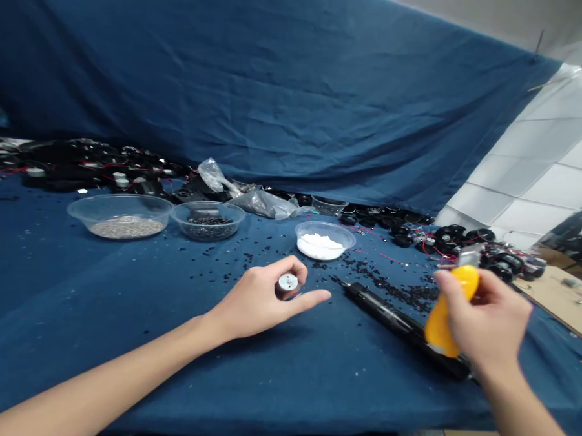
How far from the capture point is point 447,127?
54.5 centimetres

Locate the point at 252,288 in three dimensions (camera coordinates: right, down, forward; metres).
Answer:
(-0.038, 0.094, 0.211)

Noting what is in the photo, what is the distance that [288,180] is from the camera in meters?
0.698

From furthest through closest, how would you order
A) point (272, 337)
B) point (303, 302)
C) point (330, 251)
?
1. point (330, 251)
2. point (272, 337)
3. point (303, 302)

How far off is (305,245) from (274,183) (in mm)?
370

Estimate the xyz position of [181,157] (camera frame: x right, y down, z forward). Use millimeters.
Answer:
(-348, -259, 731)

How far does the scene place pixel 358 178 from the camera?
65.8 centimetres

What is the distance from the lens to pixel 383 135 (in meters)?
0.568

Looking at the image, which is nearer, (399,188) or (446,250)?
(446,250)

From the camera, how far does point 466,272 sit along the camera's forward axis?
0.194 meters

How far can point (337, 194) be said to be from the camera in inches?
27.72

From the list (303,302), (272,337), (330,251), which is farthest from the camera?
(330,251)

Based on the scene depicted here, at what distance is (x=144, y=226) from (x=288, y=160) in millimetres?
412

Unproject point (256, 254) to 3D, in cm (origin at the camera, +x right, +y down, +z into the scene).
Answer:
(-6.8, 10.1, 43.5)

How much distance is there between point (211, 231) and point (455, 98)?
2.457ft

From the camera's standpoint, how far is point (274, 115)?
0.554m

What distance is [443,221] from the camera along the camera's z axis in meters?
0.757

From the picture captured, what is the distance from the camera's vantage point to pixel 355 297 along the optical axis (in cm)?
33.1

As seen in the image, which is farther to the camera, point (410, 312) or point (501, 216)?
point (501, 216)

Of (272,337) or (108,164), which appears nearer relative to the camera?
(272,337)

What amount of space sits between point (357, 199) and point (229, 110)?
498mm

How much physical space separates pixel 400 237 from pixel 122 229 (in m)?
0.659

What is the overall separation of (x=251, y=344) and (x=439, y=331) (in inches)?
8.80
